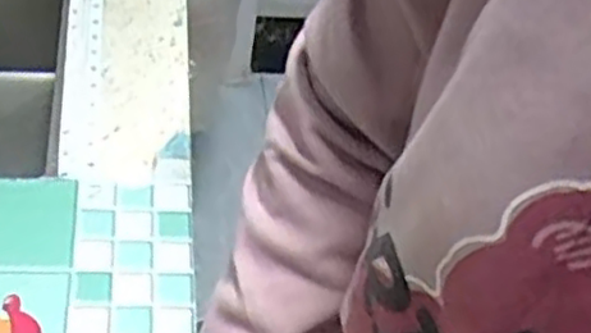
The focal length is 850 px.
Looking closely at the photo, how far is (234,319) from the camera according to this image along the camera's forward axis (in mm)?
427

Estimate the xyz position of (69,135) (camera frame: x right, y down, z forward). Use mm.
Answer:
(-213, -29, 784)

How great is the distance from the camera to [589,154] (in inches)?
8.58

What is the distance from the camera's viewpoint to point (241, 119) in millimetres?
2031

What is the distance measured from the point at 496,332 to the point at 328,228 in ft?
0.563

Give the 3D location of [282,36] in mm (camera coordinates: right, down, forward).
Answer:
(-39, -330, 2190)

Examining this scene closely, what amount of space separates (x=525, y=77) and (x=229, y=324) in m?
0.239

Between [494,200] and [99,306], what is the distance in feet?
1.642

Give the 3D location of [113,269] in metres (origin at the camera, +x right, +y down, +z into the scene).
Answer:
(-0.155, 0.087, 0.704)

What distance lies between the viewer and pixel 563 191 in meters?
0.224

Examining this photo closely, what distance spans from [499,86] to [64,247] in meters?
0.536

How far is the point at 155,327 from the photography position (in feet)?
2.202

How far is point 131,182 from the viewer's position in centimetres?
76.9

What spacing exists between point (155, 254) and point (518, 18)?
1.737 ft

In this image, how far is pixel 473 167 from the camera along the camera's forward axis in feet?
0.803

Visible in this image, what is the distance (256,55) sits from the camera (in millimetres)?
2077

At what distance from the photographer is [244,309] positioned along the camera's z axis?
1.376ft

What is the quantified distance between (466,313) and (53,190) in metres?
0.559
